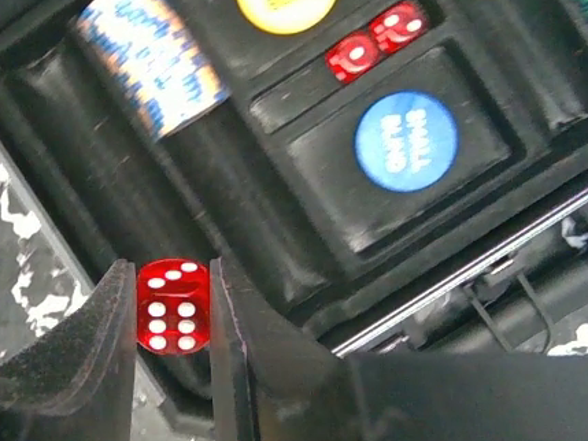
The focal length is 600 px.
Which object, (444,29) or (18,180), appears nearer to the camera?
(18,180)

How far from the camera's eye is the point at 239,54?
0.29 metres

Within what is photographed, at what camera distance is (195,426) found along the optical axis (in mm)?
263

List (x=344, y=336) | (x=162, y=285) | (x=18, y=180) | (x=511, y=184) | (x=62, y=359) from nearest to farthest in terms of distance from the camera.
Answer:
(x=62, y=359) < (x=162, y=285) < (x=18, y=180) < (x=344, y=336) < (x=511, y=184)

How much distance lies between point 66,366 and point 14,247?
24.7 centimetres

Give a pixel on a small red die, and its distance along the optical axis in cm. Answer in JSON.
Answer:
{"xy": [173, 308], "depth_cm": 14.0}

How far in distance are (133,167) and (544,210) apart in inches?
7.39

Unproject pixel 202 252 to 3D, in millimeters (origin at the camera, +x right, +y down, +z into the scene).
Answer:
(-47, 16, 297)

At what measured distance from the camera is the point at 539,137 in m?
0.30

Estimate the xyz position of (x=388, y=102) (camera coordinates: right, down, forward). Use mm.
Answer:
(45, -58, 302)

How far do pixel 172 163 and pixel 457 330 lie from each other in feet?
0.52

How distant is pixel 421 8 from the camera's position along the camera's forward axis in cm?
29.7

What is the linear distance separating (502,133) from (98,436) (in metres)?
0.27

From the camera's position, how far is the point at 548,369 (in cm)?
3.8

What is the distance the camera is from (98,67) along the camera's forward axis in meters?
0.27

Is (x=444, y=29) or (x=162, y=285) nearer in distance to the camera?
(x=162, y=285)

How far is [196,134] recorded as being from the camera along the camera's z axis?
29.1cm

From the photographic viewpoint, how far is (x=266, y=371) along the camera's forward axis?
3.11 inches
